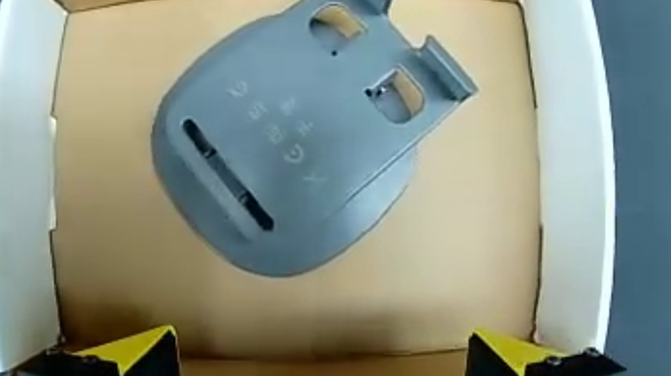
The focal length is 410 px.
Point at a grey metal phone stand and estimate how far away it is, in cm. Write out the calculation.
Location: (299, 132)
Edge pixels: (193, 230), (399, 32)
Size in pixels = √((399 - 193)² + (230 - 32)²) = 286 px
Real size ≈ 8.9 cm
Depth = focal length × real size / size in pixels = 410 × 8.9 / 286 = 12.8 cm
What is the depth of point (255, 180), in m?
0.116
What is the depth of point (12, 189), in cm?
11.8
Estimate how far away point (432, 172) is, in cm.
13.6
